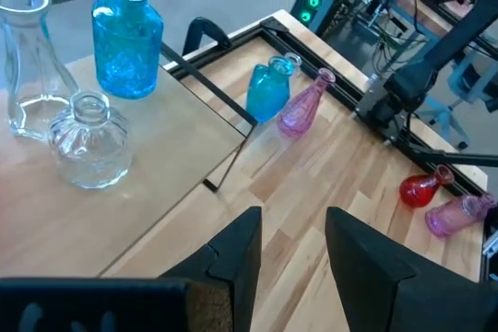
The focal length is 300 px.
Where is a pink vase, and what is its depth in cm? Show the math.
Position in the image: (297, 114)
Opposite edges: (284, 133), (330, 72)
Span in pixels = √((330 − 284)² + (133 − 72)²) = 76 px
Real span ≈ 14.9 cm
Depth = focal length × real span / span in pixels = 300 × 14.9 / 76 = 58.8 cm
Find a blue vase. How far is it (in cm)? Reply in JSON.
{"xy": [126, 19], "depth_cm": 27.5}
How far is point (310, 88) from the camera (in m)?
0.553
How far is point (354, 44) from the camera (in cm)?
248.3
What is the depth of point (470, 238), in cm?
67.7
